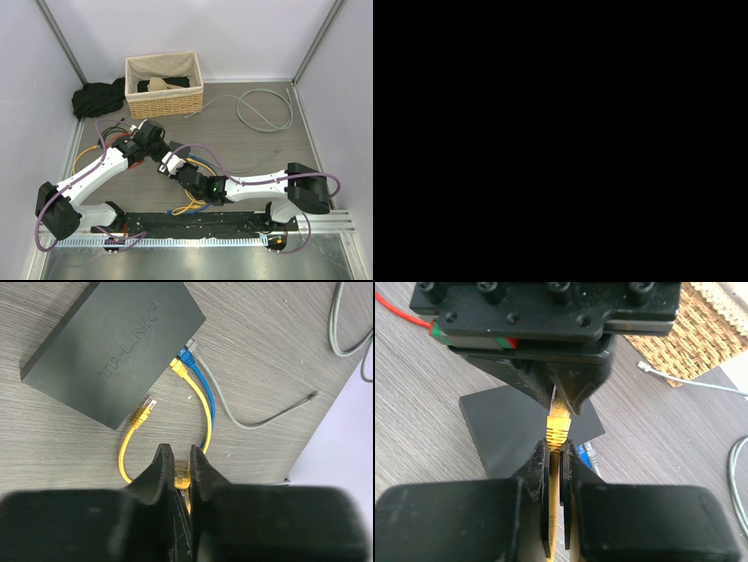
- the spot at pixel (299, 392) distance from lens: 49.7cm.
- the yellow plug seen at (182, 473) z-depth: 14.8cm.
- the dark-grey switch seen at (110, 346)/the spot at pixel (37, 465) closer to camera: The dark-grey switch seen at (110, 346).
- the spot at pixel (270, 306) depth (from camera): 32.6cm.
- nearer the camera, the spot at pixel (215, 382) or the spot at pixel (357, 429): The spot at pixel (215, 382).
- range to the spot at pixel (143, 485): 8.3cm.
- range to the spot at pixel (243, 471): 52.9cm.
